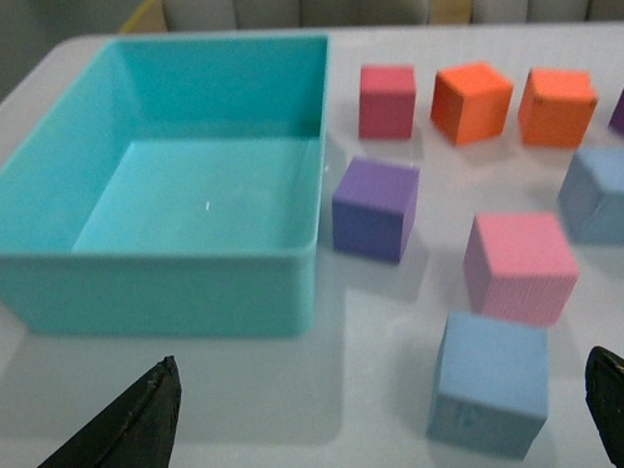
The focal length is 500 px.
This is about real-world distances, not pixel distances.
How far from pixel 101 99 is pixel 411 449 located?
1.432 ft

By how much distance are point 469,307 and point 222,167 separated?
0.961 ft

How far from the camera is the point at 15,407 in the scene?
0.34 m

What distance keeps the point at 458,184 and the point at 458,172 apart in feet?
0.06

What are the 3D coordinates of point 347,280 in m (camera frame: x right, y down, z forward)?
(0.030, 0.038, 0.413)

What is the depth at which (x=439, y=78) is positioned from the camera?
533 mm

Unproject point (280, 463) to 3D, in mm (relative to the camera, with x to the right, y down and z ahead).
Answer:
(-20, 143, 306)

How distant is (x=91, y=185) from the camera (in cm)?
48.8

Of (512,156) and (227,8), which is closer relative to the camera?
(512,156)

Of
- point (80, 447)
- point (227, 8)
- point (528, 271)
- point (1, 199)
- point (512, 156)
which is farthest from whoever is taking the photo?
point (227, 8)

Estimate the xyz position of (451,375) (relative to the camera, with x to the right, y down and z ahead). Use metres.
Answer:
(0.078, 0.079, 0.276)

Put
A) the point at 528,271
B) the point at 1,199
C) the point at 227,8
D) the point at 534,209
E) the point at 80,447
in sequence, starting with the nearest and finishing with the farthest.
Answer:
the point at 80,447
the point at 528,271
the point at 1,199
the point at 534,209
the point at 227,8

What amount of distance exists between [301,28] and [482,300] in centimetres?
80.5

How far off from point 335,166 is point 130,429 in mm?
465

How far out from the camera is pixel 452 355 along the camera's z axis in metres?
0.28

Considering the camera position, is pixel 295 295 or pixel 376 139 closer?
pixel 295 295

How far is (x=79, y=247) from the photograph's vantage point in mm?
454

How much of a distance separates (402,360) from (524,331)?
0.09 m

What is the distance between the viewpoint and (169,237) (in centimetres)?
45.9

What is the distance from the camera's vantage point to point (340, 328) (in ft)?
1.24

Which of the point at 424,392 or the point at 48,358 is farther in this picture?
the point at 48,358

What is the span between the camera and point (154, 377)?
3.58 inches

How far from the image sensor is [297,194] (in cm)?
49.5
